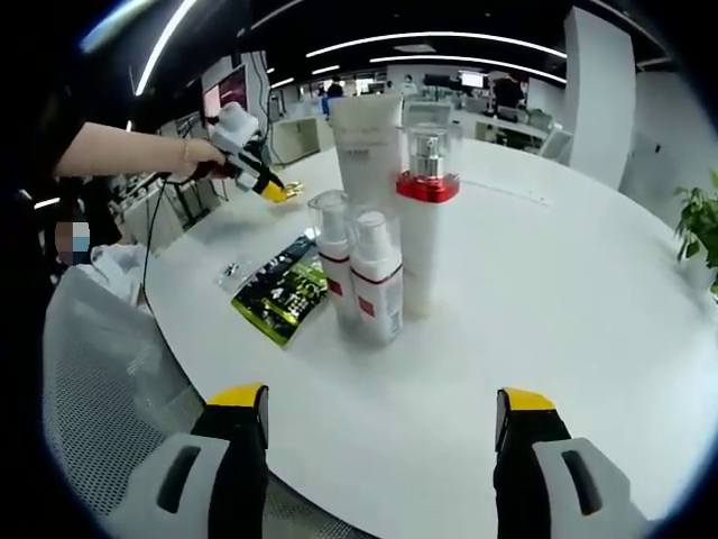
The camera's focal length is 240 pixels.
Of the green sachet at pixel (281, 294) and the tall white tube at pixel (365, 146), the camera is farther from the green sachet.
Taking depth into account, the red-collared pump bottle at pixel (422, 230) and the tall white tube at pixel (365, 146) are 74 millimeters apart.
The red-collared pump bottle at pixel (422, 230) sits 158 millimeters from the camera.
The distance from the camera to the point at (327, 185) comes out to 492 millimeters.
